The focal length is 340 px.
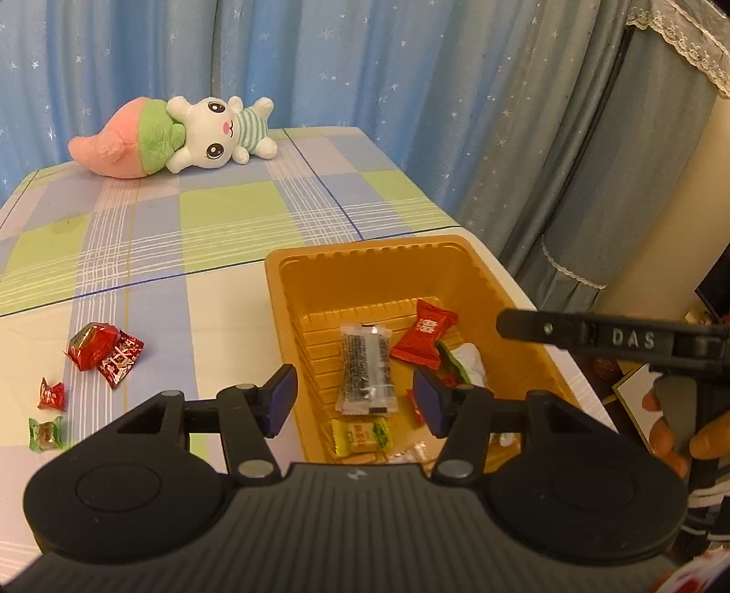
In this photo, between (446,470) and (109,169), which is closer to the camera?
(446,470)

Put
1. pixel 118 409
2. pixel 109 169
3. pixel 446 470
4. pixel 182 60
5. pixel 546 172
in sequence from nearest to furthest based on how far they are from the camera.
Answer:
pixel 446 470 < pixel 118 409 < pixel 109 169 < pixel 182 60 < pixel 546 172

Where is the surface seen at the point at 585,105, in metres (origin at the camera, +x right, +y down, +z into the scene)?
(0.814, -0.652, 0.877)

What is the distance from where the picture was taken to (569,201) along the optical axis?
1.074m

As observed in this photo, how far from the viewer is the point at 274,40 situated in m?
0.602

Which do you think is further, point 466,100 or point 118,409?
point 466,100

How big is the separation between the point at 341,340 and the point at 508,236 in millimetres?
1225

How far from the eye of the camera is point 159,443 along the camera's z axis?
0.204 feet

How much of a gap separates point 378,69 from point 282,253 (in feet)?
2.309

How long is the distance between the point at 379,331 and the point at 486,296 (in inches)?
4.38

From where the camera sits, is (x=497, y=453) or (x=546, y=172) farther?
(x=546, y=172)

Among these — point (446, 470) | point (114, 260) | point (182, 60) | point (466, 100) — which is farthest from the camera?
point (466, 100)

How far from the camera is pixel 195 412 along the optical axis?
0.086m

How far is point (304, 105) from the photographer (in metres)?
0.700

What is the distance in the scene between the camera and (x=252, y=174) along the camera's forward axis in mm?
509

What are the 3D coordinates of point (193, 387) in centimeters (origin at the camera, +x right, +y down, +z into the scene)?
(-14.1, 8.5, 26.3)

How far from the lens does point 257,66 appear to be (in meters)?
0.632

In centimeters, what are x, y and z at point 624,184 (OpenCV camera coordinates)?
(88.5, -34.7, 82.8)

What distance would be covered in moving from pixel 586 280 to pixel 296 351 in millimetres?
1316

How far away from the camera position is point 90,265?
12.87 inches

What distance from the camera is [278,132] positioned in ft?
2.139

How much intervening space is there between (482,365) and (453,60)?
80.8 cm

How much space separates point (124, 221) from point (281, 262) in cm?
28.5
